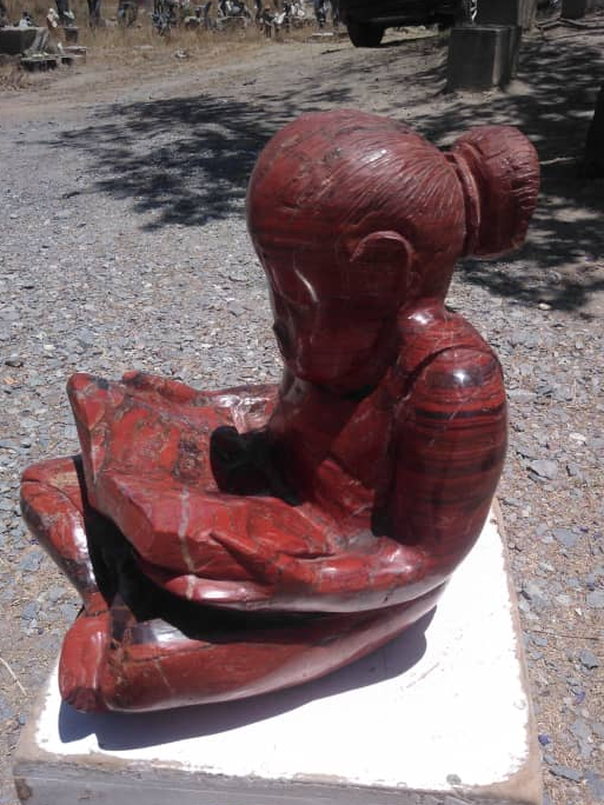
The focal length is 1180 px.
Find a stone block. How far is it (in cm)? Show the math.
Pixel: (325, 725)
Edge pixels: (18, 785), (523, 686)
Apparent size = √((523 − 18)² + (785 − 686)²) = 515 px
True size ≈ 45.5 cm
Depth = focal length × true size ÷ apparent size = 1180 × 45.5 ÷ 515 = 104.3 cm
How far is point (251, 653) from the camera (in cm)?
98.3
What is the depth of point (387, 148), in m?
0.93
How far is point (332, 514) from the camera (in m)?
1.04
